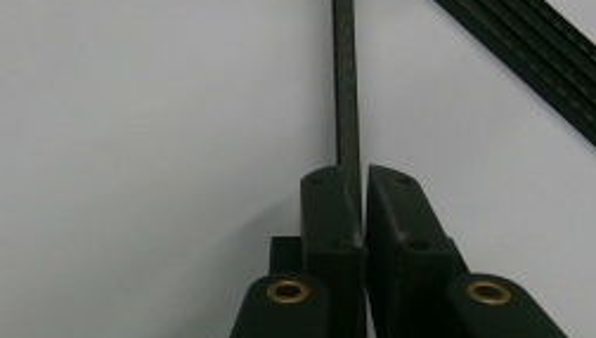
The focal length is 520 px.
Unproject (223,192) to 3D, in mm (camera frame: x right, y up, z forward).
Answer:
(-18, -6, 123)

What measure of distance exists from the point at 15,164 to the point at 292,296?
8.7cm

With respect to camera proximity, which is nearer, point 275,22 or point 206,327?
point 206,327

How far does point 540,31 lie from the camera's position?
0.147m

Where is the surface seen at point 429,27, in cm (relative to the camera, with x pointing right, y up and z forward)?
(3.9, 4.2, 15.0)

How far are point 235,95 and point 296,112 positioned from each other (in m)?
0.017

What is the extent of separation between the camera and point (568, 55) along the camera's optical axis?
0.472ft

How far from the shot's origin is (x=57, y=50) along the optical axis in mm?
139

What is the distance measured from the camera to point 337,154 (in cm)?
11.9

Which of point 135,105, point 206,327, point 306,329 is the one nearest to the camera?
point 306,329

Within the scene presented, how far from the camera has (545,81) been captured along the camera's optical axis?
5.47 inches

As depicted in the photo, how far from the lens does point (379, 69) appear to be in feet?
0.466

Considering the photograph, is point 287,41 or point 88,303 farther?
point 287,41

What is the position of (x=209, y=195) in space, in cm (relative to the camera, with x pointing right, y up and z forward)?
(-2.1, -0.6, 12.3)

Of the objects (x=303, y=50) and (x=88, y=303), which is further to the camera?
(x=303, y=50)

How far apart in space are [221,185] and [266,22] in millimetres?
52

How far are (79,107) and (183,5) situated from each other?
1.65 inches

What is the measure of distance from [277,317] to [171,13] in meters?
0.108

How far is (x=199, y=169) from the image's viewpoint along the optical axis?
0.126 metres

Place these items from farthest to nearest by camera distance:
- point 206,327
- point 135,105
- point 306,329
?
point 135,105
point 206,327
point 306,329

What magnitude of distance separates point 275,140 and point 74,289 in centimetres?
5.7

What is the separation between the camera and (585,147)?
0.135 metres

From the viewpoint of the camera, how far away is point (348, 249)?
77 millimetres
